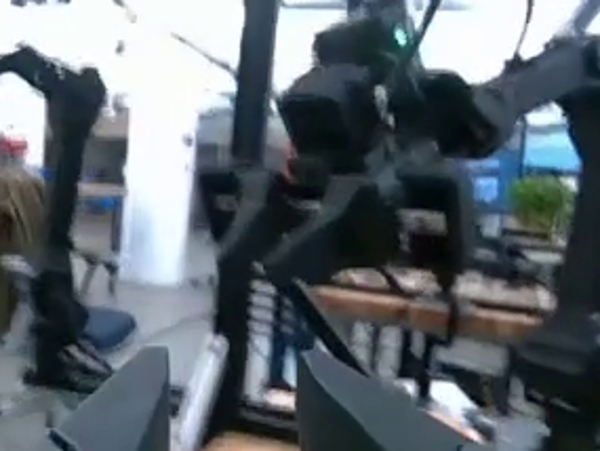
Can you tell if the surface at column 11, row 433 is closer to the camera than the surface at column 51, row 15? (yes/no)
Yes
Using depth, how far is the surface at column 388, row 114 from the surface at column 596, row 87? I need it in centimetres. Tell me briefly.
Approximately 28.4 centimeters.
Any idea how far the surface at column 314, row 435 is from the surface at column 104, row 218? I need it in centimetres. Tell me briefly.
Just about 579.4 centimeters.
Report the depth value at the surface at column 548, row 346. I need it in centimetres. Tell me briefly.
71.7 centimeters from the camera.
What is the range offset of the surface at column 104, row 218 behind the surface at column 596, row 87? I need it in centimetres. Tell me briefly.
Roughly 500.4 centimeters farther from the camera.
